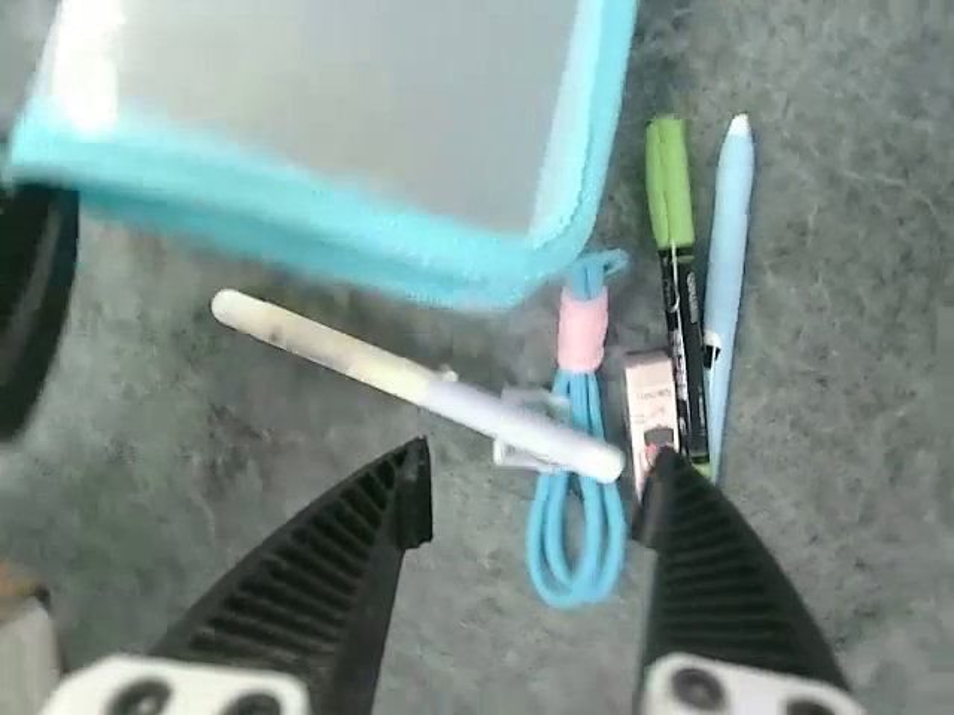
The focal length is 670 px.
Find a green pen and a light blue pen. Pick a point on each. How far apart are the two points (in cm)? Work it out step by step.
Green pen: pixel (673, 252), depth ~ 21.7 cm
Light blue pen: pixel (728, 283), depth ~ 22.2 cm
Difference in the image plane ~ 2.2 cm
Depth difference = 22.2 - 21.7 = 0.5 cm
Straight-line distance = sqrt(difference in the image plane**2 + depth difference**2) = sqrt(2.2**2 + 0.5**2) = 2.3 cm
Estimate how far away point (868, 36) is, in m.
0.211
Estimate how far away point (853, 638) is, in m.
0.260
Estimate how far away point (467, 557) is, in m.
0.252
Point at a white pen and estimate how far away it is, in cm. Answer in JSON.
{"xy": [403, 380], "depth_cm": 22.8}
